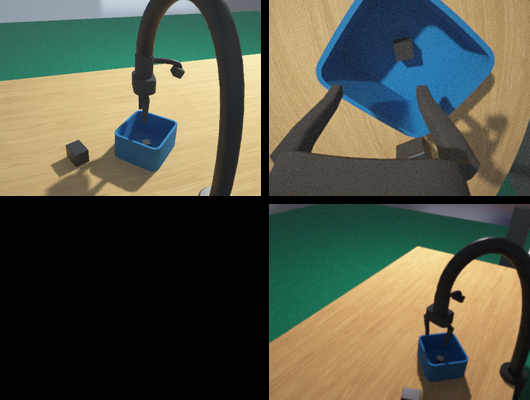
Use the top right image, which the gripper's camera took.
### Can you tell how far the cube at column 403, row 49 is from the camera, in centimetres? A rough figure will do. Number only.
21

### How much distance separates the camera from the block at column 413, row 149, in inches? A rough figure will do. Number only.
12

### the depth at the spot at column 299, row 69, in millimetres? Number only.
242

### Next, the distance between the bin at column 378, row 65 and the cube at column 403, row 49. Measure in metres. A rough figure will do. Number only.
0.05

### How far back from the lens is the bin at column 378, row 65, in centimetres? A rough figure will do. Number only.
24

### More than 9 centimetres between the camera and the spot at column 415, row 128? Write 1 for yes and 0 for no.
1

